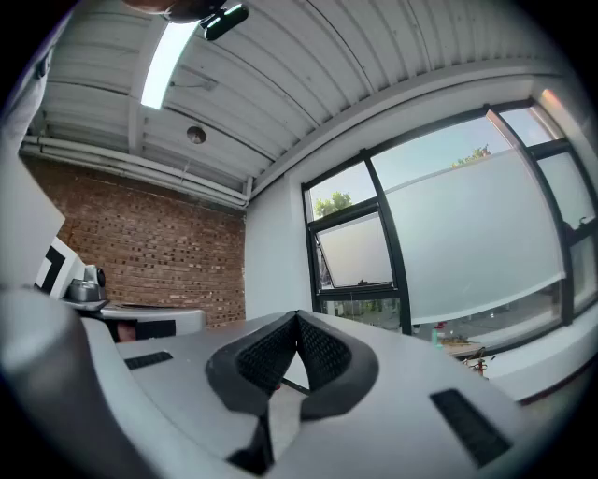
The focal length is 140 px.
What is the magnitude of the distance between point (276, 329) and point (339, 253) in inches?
66.64

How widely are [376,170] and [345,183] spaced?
398mm

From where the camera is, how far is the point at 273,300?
1.59 meters

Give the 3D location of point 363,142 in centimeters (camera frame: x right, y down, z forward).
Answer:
(72.9, -110.3, 130.2)

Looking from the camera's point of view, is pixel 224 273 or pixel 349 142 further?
pixel 224 273

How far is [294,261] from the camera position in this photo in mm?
1471

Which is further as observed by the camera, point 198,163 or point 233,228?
point 233,228

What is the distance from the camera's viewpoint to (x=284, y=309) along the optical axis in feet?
4.75

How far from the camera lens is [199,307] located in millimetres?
1533

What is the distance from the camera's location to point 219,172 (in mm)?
1921

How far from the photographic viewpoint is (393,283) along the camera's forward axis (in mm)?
1031

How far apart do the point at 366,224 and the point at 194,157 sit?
237.2 cm

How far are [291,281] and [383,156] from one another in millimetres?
1693

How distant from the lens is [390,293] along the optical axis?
3.416 ft

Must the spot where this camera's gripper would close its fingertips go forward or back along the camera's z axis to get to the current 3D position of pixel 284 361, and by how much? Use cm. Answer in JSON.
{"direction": "back", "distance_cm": 2.3}

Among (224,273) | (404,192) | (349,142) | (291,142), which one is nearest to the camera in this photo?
(404,192)

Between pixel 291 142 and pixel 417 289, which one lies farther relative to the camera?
pixel 291 142

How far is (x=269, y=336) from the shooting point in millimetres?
73

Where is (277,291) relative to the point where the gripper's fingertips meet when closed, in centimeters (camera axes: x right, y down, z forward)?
(-21.7, 51.7, 145.2)

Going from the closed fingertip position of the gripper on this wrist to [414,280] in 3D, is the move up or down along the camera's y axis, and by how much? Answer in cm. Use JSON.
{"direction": "down", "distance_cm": 26.3}

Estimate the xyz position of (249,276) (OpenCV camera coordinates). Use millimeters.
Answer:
(-737, 529, 2052)

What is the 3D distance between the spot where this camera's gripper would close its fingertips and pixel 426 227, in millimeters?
1387

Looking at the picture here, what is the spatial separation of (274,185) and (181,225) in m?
1.44

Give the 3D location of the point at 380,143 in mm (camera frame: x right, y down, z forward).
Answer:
(951, -1120, 1285)

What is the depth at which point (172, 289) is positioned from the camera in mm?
1353

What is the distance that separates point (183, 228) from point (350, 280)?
7.606 feet

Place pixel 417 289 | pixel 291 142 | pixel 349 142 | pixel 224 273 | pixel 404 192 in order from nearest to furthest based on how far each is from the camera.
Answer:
pixel 417 289 → pixel 404 192 → pixel 349 142 → pixel 291 142 → pixel 224 273
